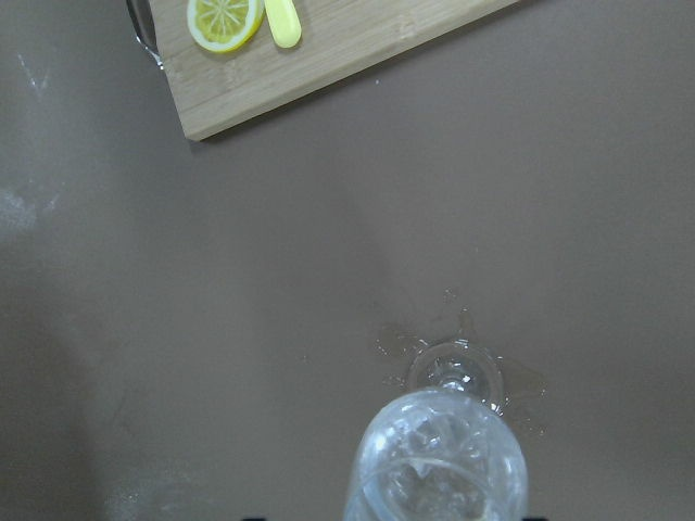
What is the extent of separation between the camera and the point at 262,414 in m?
0.405

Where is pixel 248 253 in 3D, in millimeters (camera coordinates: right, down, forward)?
(-81, -4, 404)

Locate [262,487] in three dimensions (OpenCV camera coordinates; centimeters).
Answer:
(-7.0, 18.6, 40.7)

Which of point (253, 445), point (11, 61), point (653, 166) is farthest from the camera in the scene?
point (11, 61)

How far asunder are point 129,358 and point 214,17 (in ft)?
0.945

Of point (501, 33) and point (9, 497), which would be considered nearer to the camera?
point (501, 33)

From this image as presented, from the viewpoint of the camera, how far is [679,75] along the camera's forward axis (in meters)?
0.325

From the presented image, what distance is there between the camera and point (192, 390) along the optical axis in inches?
16.54

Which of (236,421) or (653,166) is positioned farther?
(236,421)

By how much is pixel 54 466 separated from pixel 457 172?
0.440 m

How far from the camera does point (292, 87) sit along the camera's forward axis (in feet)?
1.227

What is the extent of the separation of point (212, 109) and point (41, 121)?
18.1 cm

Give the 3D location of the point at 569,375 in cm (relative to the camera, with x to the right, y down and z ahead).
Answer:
(15.2, 8.0, 34.6)

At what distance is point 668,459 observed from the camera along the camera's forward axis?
33.2 centimetres

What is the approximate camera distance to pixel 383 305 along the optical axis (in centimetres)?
37.7

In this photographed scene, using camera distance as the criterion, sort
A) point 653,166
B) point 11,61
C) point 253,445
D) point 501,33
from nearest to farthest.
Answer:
point 653,166
point 501,33
point 253,445
point 11,61

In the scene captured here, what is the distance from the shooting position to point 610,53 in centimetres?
33.4

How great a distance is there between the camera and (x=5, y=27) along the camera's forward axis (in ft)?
1.501

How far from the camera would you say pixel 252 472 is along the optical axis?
0.409m

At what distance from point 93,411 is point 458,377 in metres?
0.320

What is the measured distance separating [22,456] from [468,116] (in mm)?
497

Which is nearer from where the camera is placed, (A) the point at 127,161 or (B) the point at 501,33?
(B) the point at 501,33

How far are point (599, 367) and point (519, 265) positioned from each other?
0.285ft
